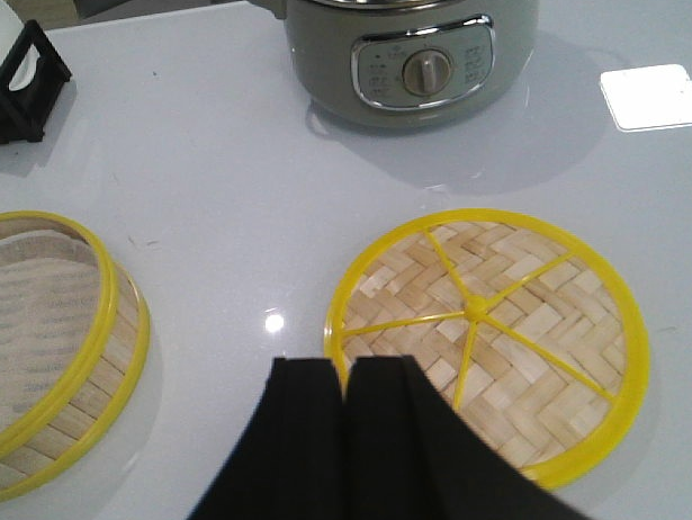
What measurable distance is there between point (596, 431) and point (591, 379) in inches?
1.25

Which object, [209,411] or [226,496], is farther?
[209,411]

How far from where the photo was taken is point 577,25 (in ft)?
1.977

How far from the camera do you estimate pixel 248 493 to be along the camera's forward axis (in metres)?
0.076

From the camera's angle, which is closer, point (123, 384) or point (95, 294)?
point (123, 384)

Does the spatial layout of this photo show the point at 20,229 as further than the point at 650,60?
No

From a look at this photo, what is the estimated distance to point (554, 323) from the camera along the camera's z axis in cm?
37.5

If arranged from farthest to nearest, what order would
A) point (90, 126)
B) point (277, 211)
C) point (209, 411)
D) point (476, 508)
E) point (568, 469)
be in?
point (90, 126) → point (277, 211) → point (209, 411) → point (568, 469) → point (476, 508)

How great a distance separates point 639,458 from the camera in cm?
35.5

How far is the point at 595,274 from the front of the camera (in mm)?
404

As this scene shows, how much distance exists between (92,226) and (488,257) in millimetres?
373

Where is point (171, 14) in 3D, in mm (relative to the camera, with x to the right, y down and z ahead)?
(-233, -328, 737)

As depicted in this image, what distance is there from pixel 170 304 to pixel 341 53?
0.258 metres

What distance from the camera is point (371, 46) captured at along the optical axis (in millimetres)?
450

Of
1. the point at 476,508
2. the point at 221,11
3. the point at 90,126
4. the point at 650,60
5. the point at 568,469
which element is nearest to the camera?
the point at 476,508

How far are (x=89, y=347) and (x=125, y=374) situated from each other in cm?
4.7

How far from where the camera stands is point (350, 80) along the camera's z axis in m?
0.486

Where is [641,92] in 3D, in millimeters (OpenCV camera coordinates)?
(281, -159, 532)

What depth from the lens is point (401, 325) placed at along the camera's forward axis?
0.392 meters

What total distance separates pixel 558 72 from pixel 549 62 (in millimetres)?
19

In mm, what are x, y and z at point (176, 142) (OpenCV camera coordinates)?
(-181, -125, 588)

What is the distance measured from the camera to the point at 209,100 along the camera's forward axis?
24.47 inches

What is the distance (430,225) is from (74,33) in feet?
1.947
